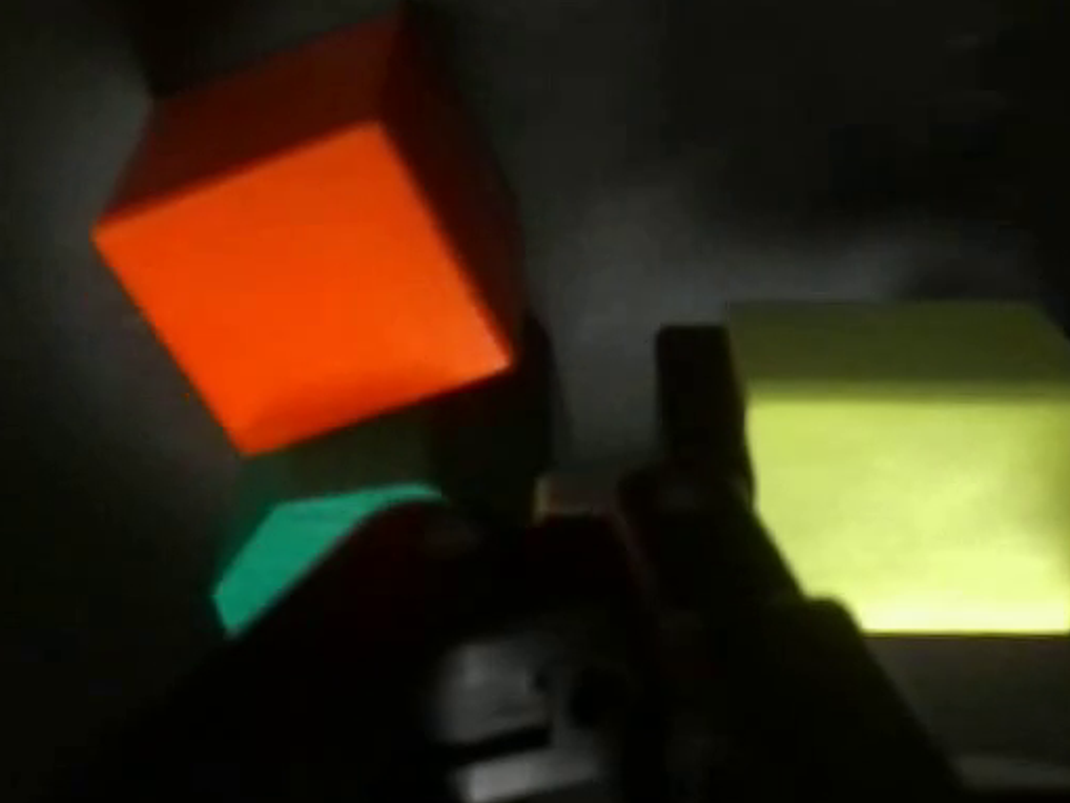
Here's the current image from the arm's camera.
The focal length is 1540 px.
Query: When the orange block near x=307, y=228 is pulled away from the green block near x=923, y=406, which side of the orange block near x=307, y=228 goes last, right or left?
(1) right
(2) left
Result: 1
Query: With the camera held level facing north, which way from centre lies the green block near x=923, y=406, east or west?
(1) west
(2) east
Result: 2
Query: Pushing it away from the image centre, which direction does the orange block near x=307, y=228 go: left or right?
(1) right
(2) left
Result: 2
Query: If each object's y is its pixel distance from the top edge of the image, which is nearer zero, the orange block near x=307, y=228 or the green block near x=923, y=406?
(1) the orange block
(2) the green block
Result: 1
